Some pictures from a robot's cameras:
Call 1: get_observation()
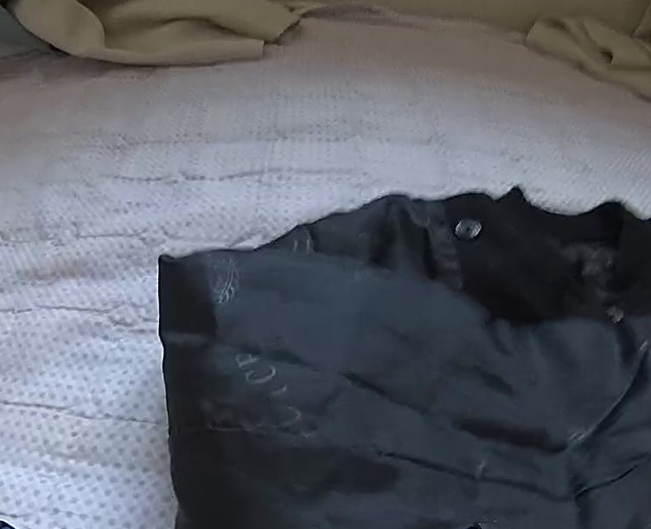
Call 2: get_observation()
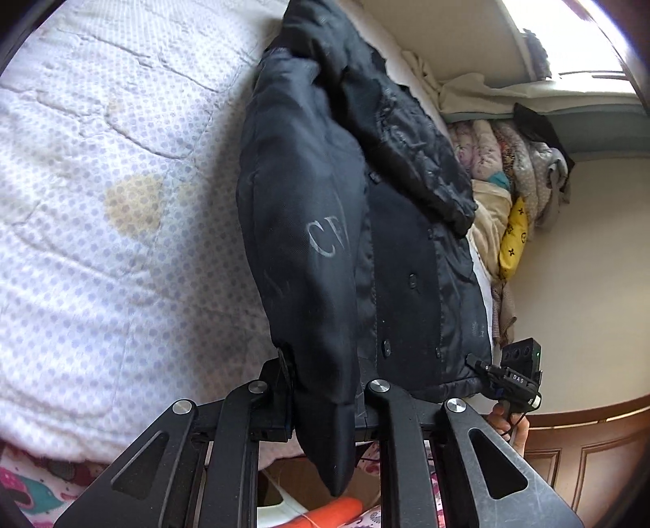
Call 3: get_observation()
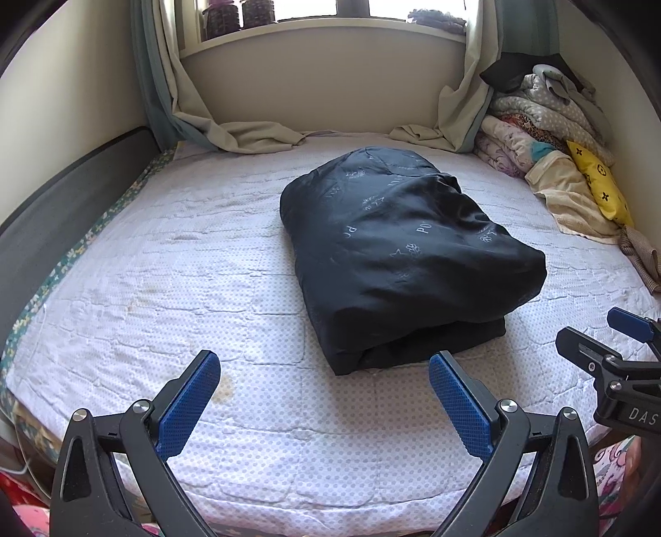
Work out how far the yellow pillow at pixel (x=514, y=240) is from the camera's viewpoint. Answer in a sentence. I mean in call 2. The camera sees the yellow pillow at pixel (x=514, y=240) at a depth of 0.725 meters.
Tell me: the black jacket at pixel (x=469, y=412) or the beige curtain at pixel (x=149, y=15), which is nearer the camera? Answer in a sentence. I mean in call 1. Of the black jacket at pixel (x=469, y=412) and the beige curtain at pixel (x=149, y=15), the shallower in depth is the black jacket.
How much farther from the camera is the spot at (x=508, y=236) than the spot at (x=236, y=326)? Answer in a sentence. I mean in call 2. The spot at (x=508, y=236) sits deeper in the scene than the spot at (x=236, y=326), by 0.615 meters.
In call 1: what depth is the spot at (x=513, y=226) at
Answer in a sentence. The spot at (x=513, y=226) is at a depth of 0.318 meters.
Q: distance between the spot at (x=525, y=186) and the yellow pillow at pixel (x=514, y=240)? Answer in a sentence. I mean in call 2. The 3D distance between the spot at (x=525, y=186) and the yellow pillow at pixel (x=514, y=240) comes to 0.219 meters.
